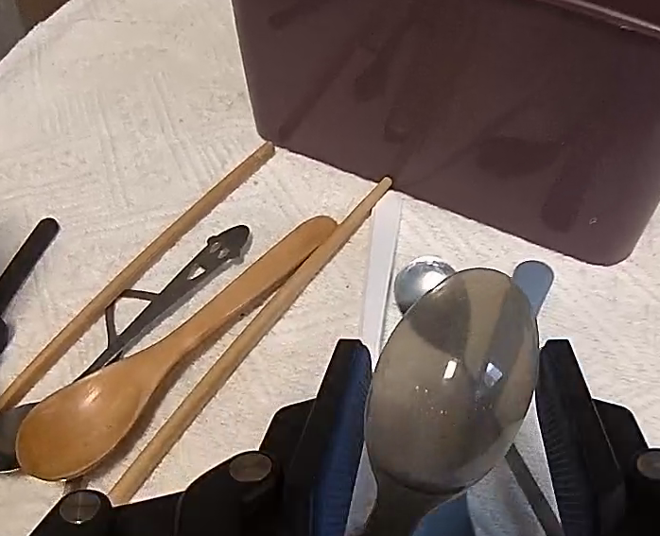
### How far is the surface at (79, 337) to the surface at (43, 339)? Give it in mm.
About 17 mm apart.

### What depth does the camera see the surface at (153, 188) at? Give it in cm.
Roughly 25.4 cm.

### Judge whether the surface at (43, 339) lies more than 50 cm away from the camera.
no

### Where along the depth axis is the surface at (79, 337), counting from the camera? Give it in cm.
Close to 21.0 cm.

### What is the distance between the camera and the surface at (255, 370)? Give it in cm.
It's roughly 19.8 cm from the lens.

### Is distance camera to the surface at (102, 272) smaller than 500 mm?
yes

